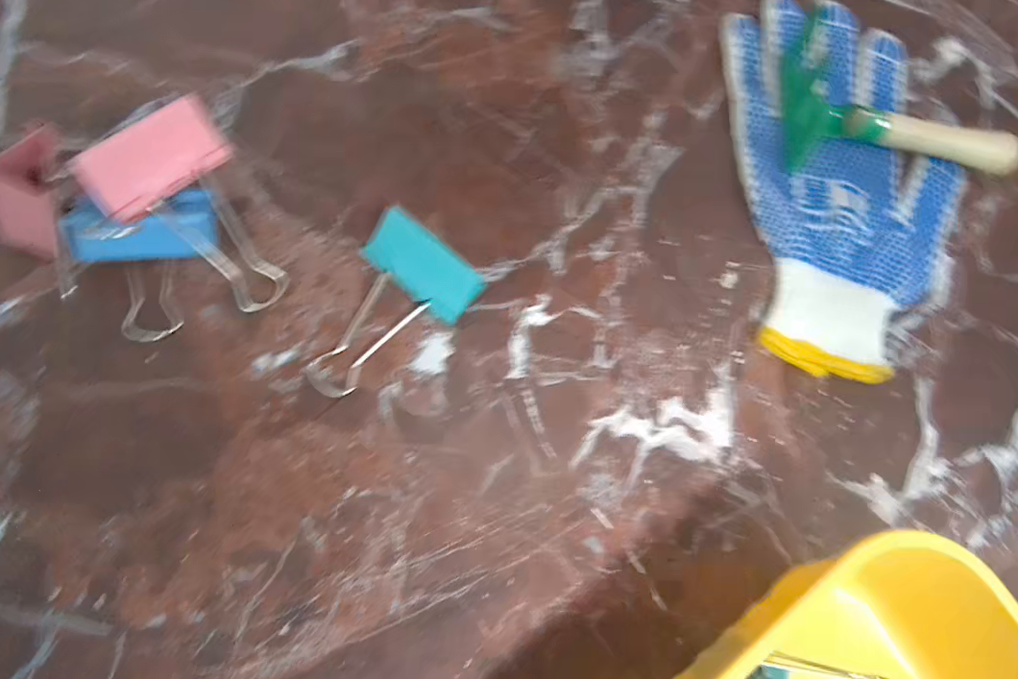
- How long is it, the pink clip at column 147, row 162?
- Along its longest axis, the pink clip at column 147, row 162 measures 0.053 m.
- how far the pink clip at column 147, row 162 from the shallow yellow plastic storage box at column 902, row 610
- The distance separating the pink clip at column 147, row 162 and the shallow yellow plastic storage box at column 902, row 610 is roughly 0.366 m.
